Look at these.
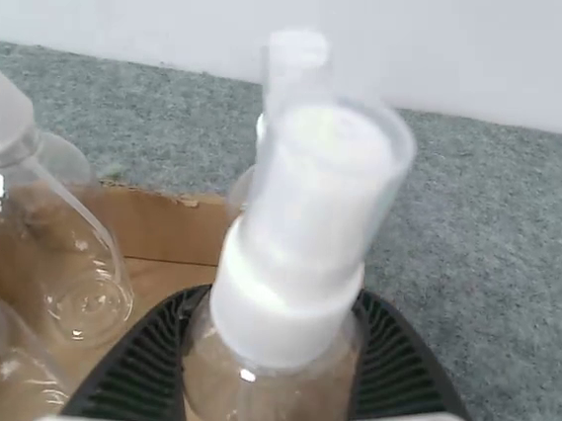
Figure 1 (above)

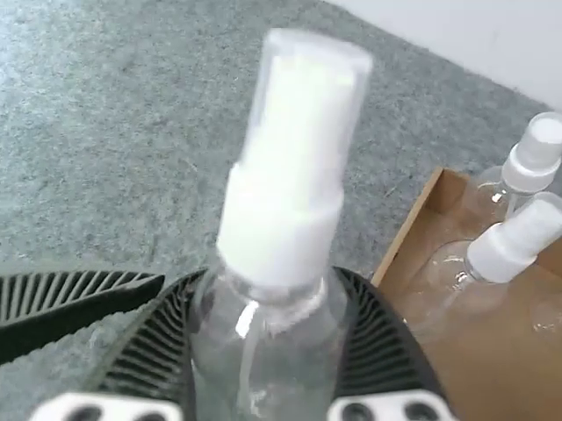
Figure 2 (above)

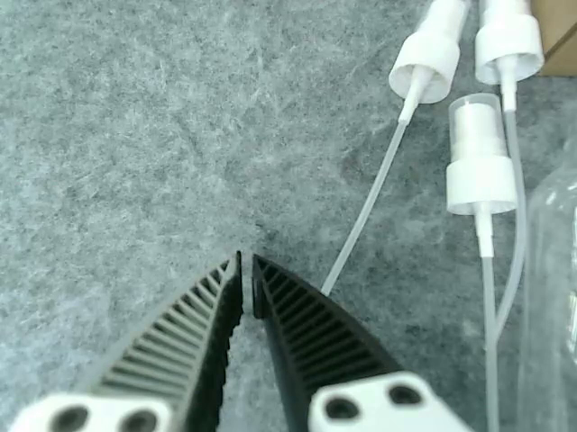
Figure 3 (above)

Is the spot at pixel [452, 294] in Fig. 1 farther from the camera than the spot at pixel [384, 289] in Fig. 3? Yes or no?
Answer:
yes
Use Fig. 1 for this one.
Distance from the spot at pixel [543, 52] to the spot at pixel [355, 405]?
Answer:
273 mm
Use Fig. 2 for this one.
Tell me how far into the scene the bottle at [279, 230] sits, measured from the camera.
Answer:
83 mm
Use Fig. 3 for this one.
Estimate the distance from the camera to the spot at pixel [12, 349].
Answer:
144 mm
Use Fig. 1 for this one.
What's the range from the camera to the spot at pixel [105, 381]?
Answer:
87 mm
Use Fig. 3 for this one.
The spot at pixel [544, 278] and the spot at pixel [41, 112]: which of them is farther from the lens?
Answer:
the spot at pixel [41, 112]
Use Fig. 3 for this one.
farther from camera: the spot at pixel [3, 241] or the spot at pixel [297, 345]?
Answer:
the spot at pixel [3, 241]
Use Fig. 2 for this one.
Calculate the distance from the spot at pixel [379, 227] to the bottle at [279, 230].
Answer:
291 mm
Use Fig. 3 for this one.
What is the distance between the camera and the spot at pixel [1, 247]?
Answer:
152 mm
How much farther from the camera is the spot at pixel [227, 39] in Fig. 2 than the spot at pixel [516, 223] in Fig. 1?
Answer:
203 mm
